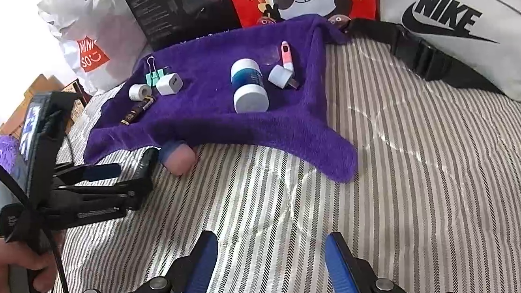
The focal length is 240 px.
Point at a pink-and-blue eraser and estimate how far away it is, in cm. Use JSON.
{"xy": [179, 159], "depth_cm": 23.6}
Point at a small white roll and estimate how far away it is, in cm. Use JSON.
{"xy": [140, 91], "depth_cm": 33.2}
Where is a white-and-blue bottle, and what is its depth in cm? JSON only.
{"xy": [249, 84], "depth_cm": 23.5}
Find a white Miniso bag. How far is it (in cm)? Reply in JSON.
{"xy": [84, 37], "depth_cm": 30.5}
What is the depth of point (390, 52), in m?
0.269
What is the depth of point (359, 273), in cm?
8.2
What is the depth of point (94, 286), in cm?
19.6
